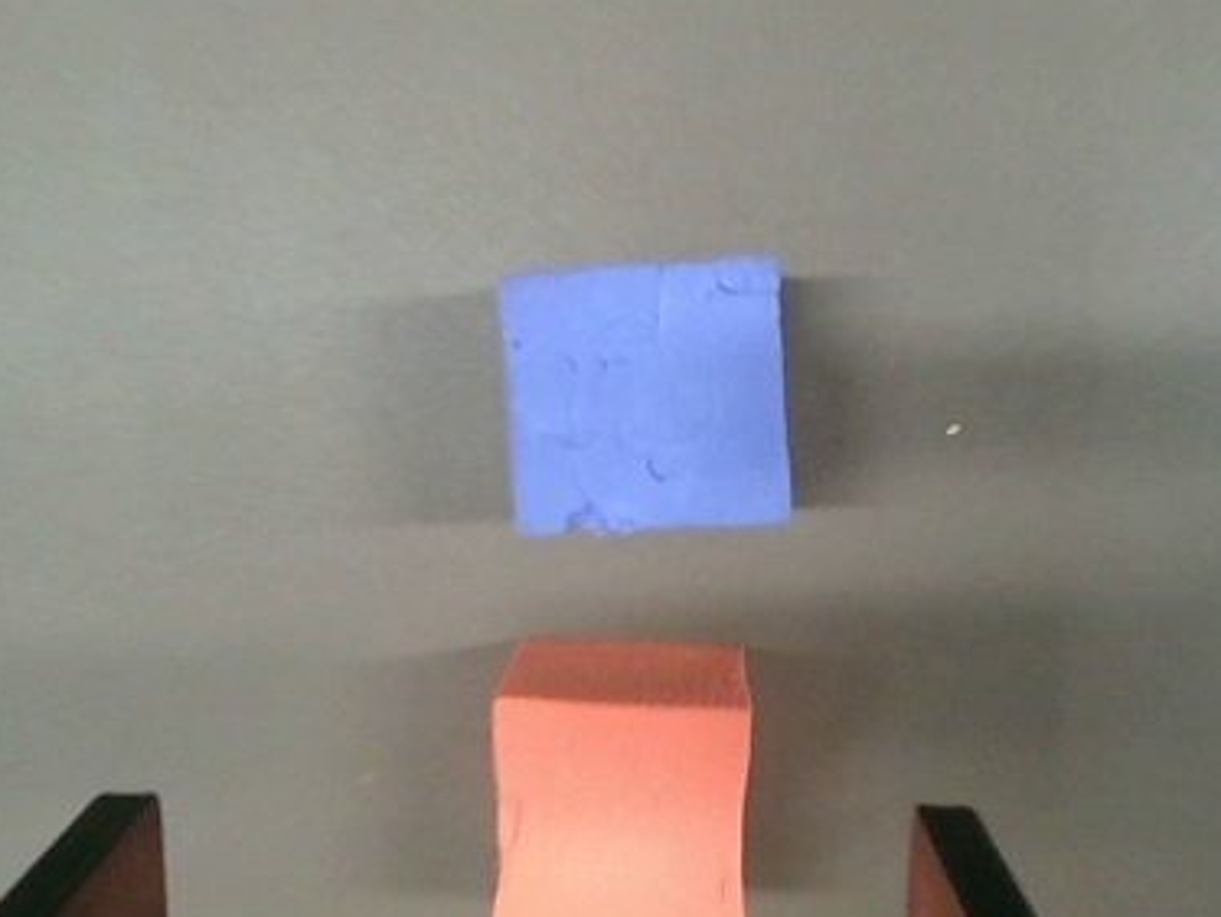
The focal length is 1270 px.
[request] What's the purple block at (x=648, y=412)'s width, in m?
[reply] 0.059 m
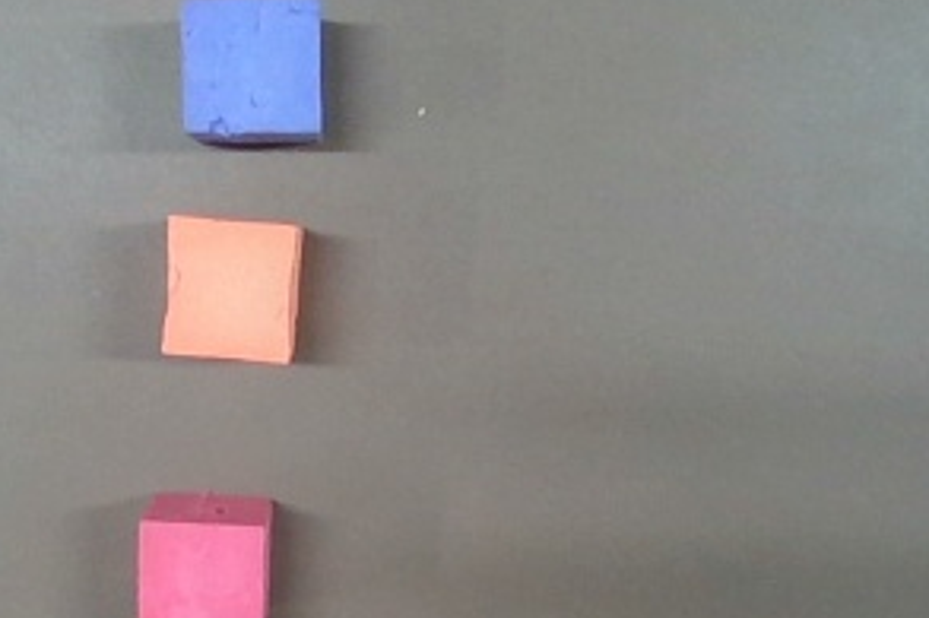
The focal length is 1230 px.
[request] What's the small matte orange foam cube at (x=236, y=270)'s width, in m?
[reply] 0.059 m
